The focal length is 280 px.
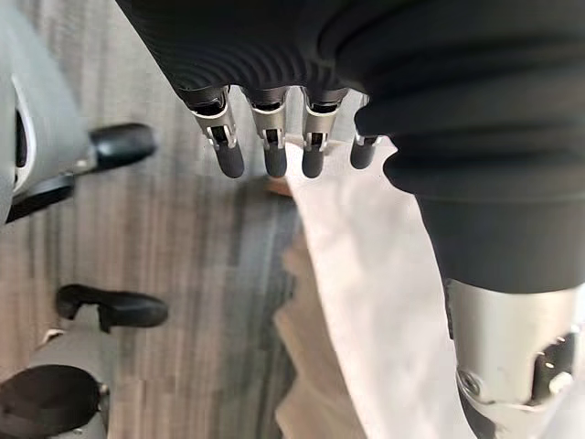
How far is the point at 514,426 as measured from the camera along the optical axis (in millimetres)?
65

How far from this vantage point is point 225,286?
65.1cm

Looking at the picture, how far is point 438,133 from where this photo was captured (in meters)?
0.054

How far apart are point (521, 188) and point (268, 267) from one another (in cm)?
64.6

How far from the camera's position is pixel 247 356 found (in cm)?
70.5

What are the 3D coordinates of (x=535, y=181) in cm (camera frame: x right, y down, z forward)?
(4.1, -0.8, 4.9)

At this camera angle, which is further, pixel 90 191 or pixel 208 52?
pixel 90 191

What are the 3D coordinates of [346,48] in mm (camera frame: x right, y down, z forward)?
(10, -39, 60)

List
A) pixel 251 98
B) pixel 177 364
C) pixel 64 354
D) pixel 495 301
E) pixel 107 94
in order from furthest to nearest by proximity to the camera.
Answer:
pixel 177 364, pixel 107 94, pixel 64 354, pixel 251 98, pixel 495 301

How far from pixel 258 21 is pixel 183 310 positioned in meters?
0.663

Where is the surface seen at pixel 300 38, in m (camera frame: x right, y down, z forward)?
(0.000, -0.044, 0.065)

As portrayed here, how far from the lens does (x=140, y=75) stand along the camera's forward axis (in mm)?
496

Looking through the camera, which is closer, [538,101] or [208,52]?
[538,101]

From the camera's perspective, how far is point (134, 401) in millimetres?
628

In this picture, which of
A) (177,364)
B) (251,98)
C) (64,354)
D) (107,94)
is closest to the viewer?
(251,98)

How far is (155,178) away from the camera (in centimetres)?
55.0

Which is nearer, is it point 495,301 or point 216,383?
point 495,301

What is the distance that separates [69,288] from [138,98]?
38.0 cm

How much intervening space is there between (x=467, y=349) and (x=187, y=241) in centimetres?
60.3

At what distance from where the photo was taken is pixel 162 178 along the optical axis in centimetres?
55.3

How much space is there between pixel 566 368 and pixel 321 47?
8.9 cm

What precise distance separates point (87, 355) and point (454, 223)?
443mm

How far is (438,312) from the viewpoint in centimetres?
16.8
